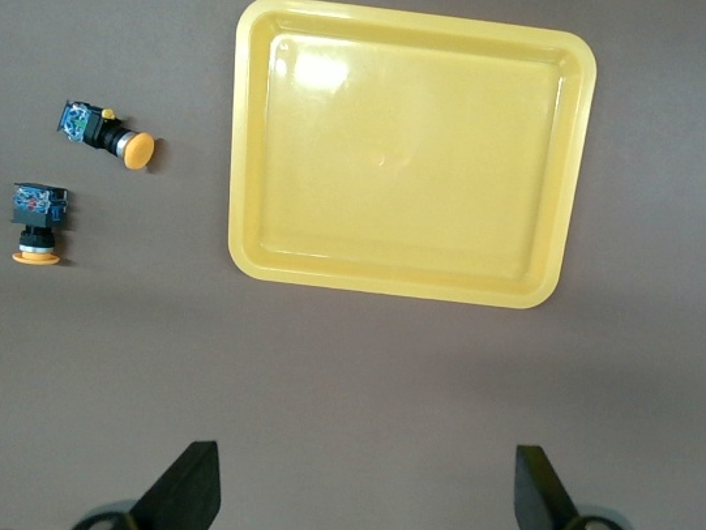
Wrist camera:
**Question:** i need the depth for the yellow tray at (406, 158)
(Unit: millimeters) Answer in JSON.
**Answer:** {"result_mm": 509}

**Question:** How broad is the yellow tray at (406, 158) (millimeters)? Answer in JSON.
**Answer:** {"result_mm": 334}

